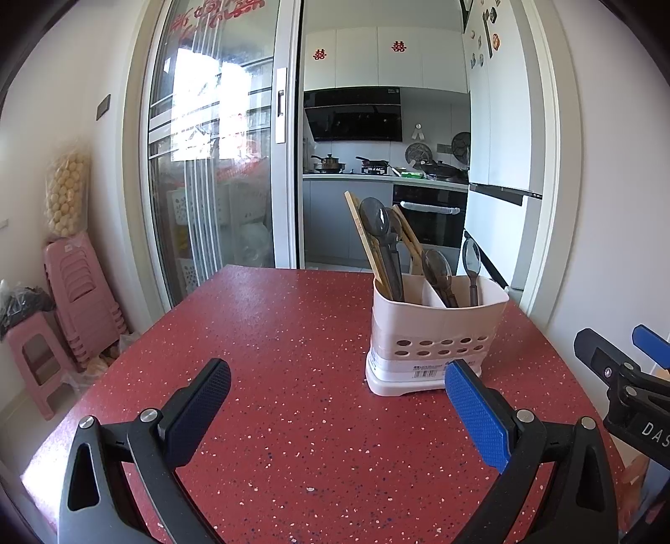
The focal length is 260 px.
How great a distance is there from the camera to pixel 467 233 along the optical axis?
1294 millimetres

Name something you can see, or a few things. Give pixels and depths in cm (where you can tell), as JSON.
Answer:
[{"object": "sliding glass door", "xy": [218, 167]}, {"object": "white utensil caddy", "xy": [435, 334], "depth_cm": 25.3}, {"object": "red speckled table", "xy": [272, 376], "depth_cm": 32.2}]

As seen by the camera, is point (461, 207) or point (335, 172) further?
point (335, 172)

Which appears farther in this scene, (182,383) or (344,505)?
(182,383)

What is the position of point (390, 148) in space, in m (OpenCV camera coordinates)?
(0.499, -1.301, 2.170)

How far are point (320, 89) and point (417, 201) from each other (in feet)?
4.306

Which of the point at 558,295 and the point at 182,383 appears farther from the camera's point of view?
the point at 558,295

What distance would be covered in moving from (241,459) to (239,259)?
735mm

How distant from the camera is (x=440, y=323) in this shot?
24.5 centimetres

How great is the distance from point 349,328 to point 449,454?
265 millimetres

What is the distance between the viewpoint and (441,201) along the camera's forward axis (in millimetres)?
1794

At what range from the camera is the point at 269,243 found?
76.1cm

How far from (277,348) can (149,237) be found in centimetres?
89.7

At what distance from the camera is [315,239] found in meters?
2.221

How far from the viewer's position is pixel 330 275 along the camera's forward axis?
0.644 m

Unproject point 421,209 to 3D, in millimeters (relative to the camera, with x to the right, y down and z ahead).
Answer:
(633, -583, 1826)

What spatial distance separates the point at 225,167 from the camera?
26.41 inches

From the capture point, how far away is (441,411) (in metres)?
0.265
